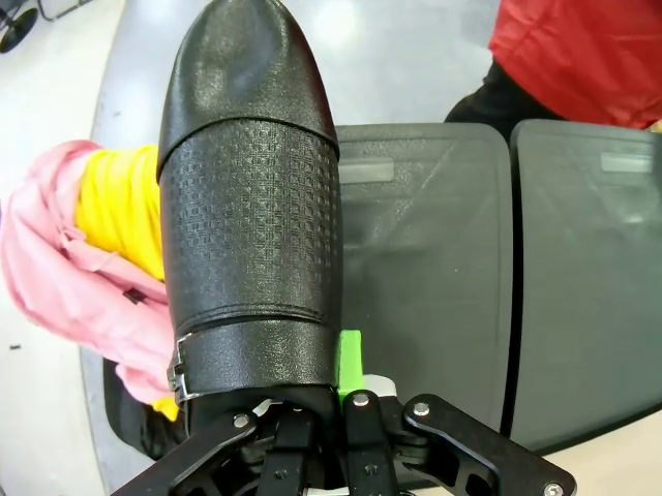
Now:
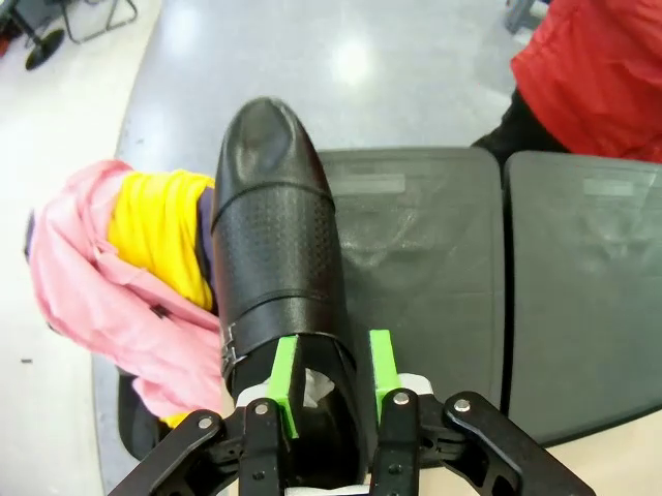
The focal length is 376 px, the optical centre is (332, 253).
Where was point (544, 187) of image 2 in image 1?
[557, 163]
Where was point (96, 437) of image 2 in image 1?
[89, 421]
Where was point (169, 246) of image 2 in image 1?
[138, 228]
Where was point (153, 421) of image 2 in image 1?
[139, 406]
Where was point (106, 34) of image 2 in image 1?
[79, 9]
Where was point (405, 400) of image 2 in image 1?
on the gripper
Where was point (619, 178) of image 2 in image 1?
[638, 153]
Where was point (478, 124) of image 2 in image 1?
[468, 84]
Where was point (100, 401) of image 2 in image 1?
[90, 384]
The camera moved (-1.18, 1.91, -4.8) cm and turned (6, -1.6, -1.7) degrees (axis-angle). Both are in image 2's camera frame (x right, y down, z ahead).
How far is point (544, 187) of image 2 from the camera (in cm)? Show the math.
Same point in image 1: (557, 163)
Lens distortion: too large to triangulate
Depth by eye ≈ 26.4 cm
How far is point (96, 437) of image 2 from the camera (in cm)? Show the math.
Same point in image 1: (89, 421)
Lens distortion: too large to triangulate
Depth by eye ≈ 116.9 cm
